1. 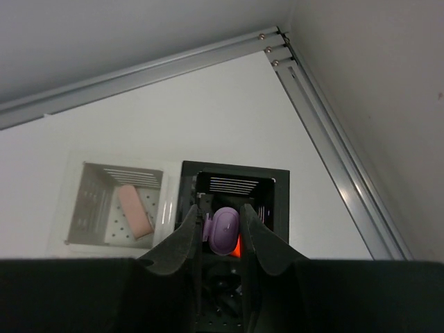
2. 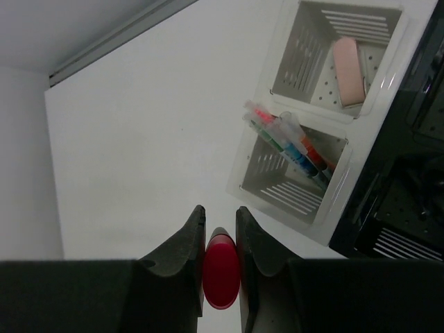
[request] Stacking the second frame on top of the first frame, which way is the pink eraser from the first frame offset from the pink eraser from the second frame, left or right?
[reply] left
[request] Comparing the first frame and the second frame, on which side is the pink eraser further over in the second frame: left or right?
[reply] right
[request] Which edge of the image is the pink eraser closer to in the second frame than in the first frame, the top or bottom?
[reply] top
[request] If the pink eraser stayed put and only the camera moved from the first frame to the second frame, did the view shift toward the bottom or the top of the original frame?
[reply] the bottom
